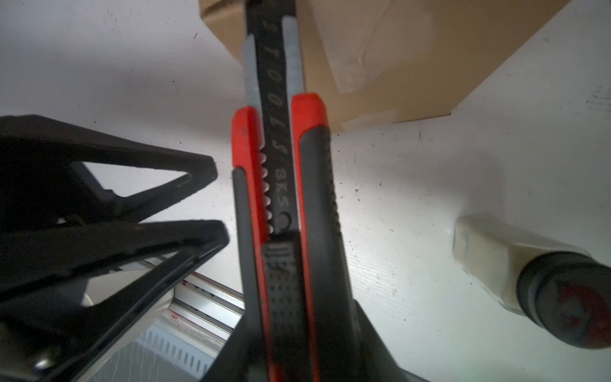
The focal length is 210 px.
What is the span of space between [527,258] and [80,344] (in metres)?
0.220

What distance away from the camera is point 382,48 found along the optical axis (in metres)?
0.105

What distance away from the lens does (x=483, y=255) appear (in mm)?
156

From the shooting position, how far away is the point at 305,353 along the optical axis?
0.193 ft

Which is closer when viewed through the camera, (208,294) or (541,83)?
(541,83)

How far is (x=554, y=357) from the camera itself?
0.646ft

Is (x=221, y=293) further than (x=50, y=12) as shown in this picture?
No

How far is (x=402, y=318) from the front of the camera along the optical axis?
9.03 inches

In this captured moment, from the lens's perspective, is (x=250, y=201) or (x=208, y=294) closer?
(x=250, y=201)

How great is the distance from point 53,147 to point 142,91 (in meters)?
0.272

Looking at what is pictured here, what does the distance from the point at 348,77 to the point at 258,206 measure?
101mm

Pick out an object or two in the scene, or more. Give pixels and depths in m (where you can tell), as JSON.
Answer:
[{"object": "knife", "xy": [281, 185], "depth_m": 0.064}, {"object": "box", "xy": [390, 56]}]

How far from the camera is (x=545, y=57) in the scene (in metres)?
0.188

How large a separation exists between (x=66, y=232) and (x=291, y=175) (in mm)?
72

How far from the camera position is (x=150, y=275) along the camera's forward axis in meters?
0.090

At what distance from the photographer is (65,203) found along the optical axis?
105mm

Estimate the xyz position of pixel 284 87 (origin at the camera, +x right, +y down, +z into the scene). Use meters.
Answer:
(-0.006, -0.028, 0.064)

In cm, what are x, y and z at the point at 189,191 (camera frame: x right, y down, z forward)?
(-6.8, 0.2, 12.7)
